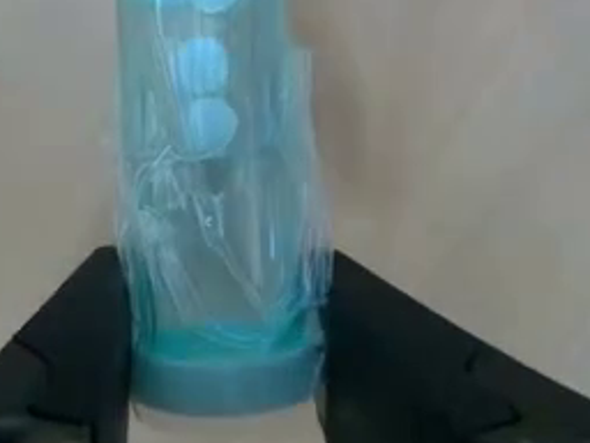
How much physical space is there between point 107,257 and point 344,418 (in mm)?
36

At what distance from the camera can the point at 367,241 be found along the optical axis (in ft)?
0.488

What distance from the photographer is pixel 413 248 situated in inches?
5.92

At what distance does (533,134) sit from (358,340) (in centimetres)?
8.1

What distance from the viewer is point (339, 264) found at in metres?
0.102

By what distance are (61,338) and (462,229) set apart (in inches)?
3.75

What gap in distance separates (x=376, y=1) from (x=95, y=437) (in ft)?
0.337

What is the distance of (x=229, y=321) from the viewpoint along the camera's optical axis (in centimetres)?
8.1

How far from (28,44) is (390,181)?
0.074 m

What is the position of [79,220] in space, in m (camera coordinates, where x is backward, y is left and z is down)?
(-0.141, 0.042, 0.000)

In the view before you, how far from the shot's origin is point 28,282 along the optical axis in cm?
14.1

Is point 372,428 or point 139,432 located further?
point 139,432

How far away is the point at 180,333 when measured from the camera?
8.1cm

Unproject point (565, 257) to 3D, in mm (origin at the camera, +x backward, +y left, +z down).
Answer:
(-155, -50, 6)

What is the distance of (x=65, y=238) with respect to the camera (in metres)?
0.141

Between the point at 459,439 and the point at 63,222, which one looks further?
the point at 63,222

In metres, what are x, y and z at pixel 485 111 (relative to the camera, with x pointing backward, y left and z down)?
(-0.147, -0.035, -0.021)

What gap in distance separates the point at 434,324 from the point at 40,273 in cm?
8.6

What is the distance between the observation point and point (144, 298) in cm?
8.4

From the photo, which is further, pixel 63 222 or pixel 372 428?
pixel 63 222

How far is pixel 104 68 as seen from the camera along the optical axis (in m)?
0.136
